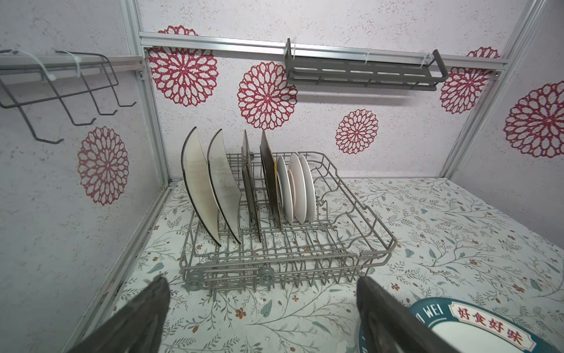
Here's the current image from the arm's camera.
The estimated depth of the point at (325, 184) from the camera is 30 inches.
The segment joining the point at (258, 315) and the point at (423, 170) has a length of 37 inches.
The camera is separated from the point at (480, 99) by 30 inches.
The depth of the point at (258, 315) is 14 inches.
Comparing the point at (423, 170) with the point at (150, 87), the nearer to the camera is the point at (150, 87).
Between the point at (325, 184) and the point at (68, 327), the distance is 29 inches.
The point at (68, 327) has a depth from the camera of 14 inches.
